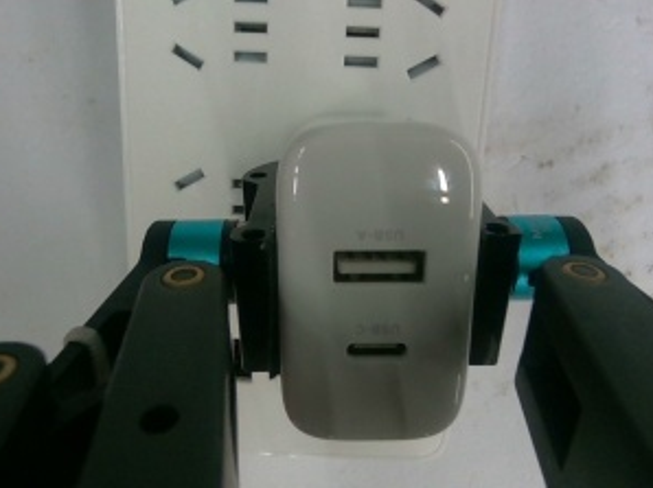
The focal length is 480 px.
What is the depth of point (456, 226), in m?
0.067
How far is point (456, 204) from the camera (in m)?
0.066
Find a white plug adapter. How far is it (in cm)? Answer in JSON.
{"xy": [377, 187], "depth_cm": 6.5}
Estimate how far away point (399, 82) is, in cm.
10.8
